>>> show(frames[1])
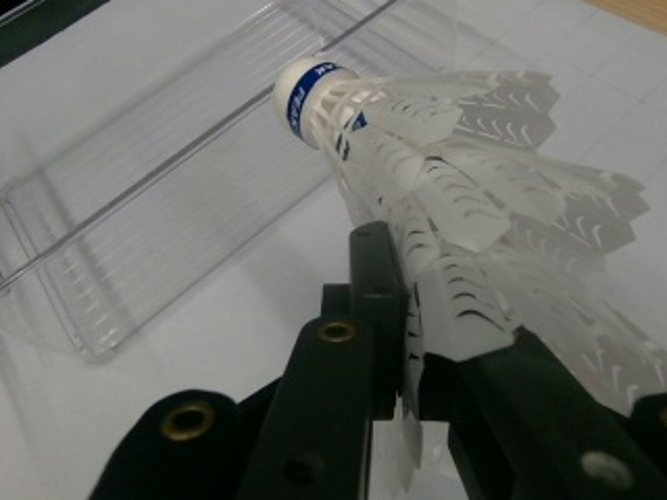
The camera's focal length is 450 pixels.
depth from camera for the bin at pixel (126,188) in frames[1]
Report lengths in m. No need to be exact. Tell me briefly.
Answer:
Somewhere near 0.28 m.
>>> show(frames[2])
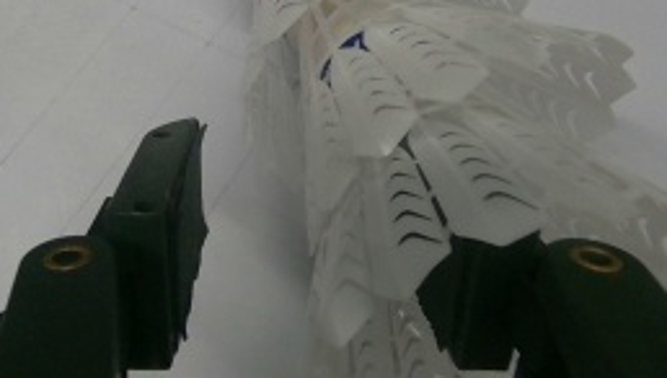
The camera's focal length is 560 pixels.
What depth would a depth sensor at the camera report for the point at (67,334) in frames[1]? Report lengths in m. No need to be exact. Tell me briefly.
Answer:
Maybe 0.24 m.
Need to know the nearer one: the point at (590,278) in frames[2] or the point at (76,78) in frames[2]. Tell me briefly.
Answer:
The point at (590,278) in frames[2], it seems.
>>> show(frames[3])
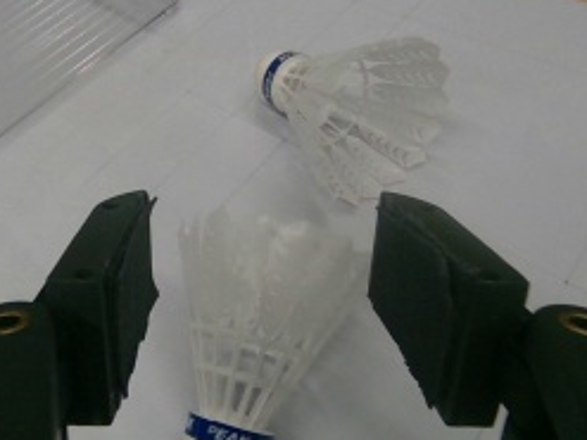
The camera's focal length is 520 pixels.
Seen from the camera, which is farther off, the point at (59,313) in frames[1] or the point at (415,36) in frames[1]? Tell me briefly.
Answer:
I'd go with the point at (415,36) in frames[1].
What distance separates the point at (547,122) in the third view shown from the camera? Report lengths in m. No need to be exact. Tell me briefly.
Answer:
I'd estimate 0.23 m.
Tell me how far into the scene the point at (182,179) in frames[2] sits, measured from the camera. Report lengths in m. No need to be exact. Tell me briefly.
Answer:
Its depth is about 0.08 m.
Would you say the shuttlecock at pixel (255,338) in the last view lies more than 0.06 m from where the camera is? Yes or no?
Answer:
yes
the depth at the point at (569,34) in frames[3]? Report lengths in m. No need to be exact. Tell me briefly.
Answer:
0.26 m.
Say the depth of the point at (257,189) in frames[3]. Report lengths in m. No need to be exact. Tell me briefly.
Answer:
Roughly 0.22 m.
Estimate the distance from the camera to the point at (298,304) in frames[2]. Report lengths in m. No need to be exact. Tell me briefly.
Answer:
I'd say 0.13 m.
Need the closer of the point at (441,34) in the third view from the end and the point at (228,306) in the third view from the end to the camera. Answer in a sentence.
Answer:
It looks like the point at (228,306) in the third view from the end is nearer.
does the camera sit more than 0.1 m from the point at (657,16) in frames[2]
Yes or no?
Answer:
yes
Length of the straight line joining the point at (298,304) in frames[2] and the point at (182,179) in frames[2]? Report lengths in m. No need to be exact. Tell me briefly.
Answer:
Looks like 0.06 m.
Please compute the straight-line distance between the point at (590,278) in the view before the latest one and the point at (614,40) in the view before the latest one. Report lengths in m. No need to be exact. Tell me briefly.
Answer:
It's about 0.10 m.
